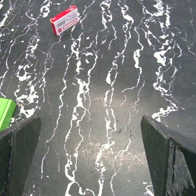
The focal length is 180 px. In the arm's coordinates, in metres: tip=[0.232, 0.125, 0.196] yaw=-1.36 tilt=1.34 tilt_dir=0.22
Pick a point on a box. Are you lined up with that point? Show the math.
Box: pixel (65, 20)
Where the gripper would land if lowered vertically: (97, 155)
Gap right in the image ≈ -0.071 m
Gap up in the image ≈ 0.298 m
Image right, in the arm's axes = (cos(yaw), sin(yaw)) = (cos(-1.36), sin(-1.36)) = (0.209, -0.978)
Image up, in the arm's axes = (-sin(yaw), cos(yaw)) = (0.978, 0.209)
Move = gap right × image right + gap up × image up = -0.071 × (0.209, -0.978) + 0.298 × (0.978, 0.209) = (0.277, 0.132) m
New position = tip + move = (0.232, 0.125) + (0.277, 0.132) = (0.509, 0.257) m
Length of the move = √(0.277² + 0.132²) = 0.307 m
Lined up (within 0.02 m)? 0.307 ≥ 0.02, so no
